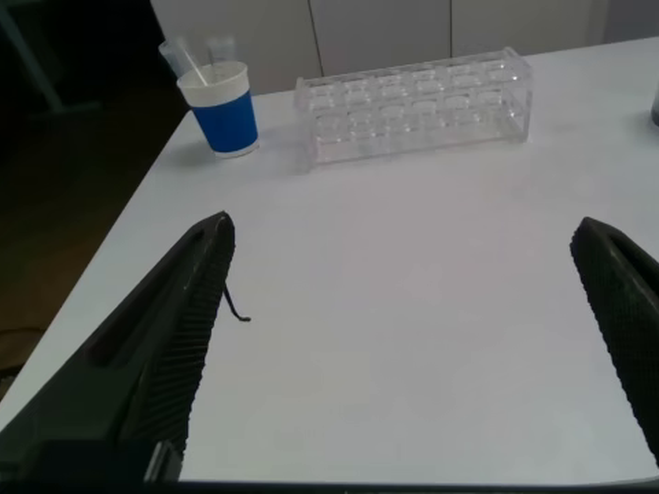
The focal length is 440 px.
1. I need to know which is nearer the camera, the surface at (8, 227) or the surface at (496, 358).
the surface at (496, 358)
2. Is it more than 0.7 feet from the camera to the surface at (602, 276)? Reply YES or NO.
NO
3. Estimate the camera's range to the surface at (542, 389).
approximately 0.8 feet
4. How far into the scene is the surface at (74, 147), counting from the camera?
approximately 8.9 feet
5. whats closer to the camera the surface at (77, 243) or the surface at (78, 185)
the surface at (77, 243)
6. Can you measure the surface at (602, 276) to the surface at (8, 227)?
approximately 8.4 feet
